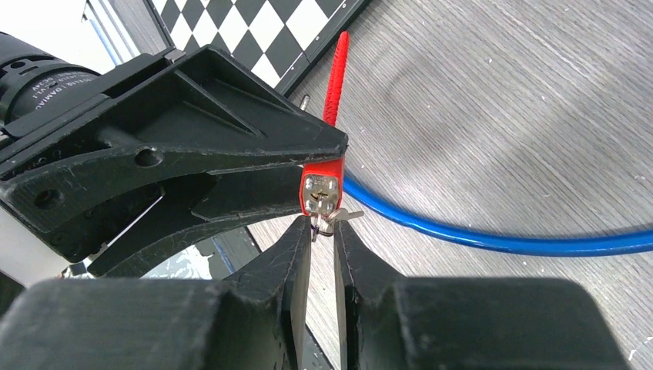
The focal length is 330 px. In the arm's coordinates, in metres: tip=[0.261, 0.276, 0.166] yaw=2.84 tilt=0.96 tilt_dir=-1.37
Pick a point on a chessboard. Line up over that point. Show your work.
Chessboard: pixel (277, 34)
Spot straight below the gripper: (430, 194)
Offset right in the picture: about -0.144 m
Offset up in the picture: about 0.149 m
Picture right, in the arm's axes = (cos(yaw), sin(yaw)) = (cos(2.84), sin(2.84)) = (-0.955, 0.297)
Picture up, in the arm's axes = (-sin(yaw), cos(yaw)) = (-0.297, -0.955)
Move = offset right * picture right + offset up * picture up = -0.144 * (-0.955, 0.297) + 0.149 * (-0.297, -0.955) = (0.093, -0.185) m
Target = tip + move = (0.261, 0.276) + (0.093, -0.185) = (0.354, 0.091) m
Length of the move = sqrt(0.093^2 + (-0.185)^2) = 0.207 m
Lined up before the move (within 0.02 m)? 0.207 >= 0.02, so no
